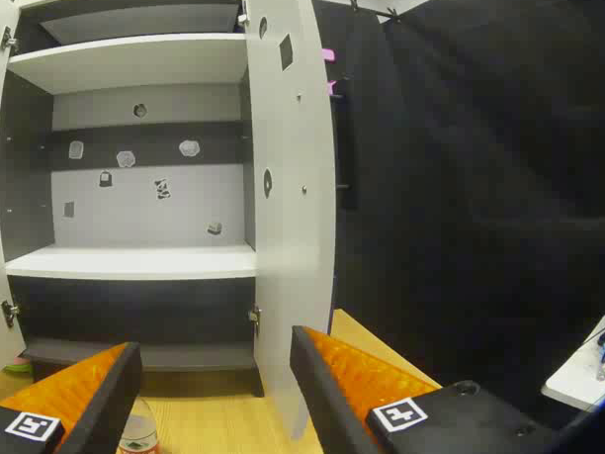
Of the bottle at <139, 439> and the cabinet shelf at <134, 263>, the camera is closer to the bottle.
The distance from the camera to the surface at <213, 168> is 777 mm.
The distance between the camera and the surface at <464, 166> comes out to 983 mm.
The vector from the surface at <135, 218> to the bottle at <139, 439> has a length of 598 mm.
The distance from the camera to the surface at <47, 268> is 406 mm.
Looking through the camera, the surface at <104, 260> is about 509 mm away.
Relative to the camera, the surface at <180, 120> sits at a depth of 725 mm.
